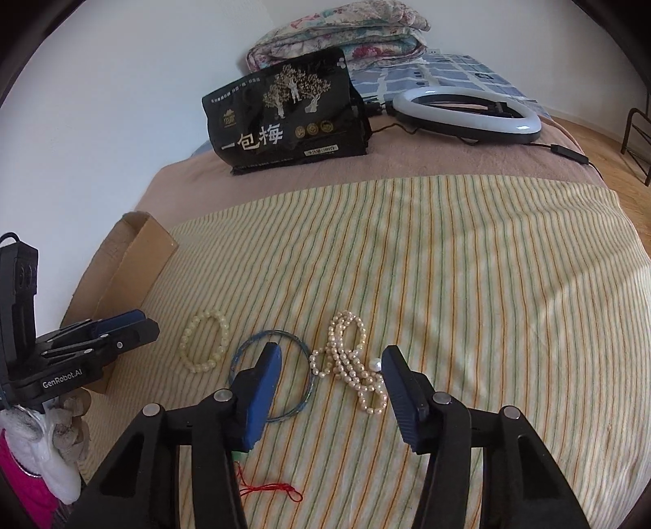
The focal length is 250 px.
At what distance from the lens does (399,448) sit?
120mm

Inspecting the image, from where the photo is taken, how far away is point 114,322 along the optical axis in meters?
0.16

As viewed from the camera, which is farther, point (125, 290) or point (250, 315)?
point (125, 290)

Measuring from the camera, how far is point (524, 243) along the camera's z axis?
156 mm

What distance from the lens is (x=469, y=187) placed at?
0.20m

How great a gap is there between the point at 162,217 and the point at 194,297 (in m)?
0.27

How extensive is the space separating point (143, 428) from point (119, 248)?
44.7 centimetres

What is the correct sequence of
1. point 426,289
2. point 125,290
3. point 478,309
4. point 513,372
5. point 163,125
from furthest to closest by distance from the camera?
point 163,125
point 125,290
point 426,289
point 478,309
point 513,372

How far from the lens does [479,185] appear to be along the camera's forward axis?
0.20 m

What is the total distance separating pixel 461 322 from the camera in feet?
0.48

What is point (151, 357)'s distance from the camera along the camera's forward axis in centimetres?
21.3

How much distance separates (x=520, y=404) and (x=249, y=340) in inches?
7.88

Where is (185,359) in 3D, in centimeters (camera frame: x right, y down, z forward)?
(-13.0, 7.1, 19.5)

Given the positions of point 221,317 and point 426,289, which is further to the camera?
point 221,317

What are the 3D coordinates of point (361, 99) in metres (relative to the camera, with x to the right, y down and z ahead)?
(0.043, -0.234, 0.256)

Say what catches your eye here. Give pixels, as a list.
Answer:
- ring light [467,113]
- bangle [309,390]
- red cord [272,488]
- bead bracelet [203,345]
- pearl strands [354,362]

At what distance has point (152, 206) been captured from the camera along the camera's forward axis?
455mm

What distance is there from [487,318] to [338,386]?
109mm
